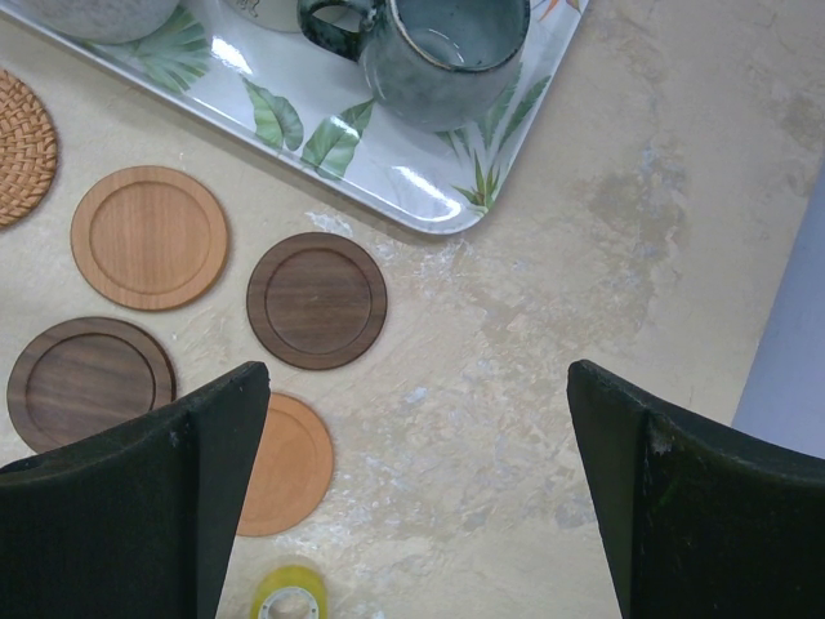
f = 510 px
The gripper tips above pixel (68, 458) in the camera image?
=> Yes.
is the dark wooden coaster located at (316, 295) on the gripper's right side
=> No.
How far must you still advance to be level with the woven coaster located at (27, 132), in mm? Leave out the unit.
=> 191
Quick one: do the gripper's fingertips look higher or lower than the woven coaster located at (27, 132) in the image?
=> Lower.
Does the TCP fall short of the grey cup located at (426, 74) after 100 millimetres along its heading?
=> Yes.
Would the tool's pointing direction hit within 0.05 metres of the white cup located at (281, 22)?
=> No.
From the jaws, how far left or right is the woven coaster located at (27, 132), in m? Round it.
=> 0.23 to the left
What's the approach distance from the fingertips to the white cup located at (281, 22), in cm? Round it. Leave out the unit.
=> 26
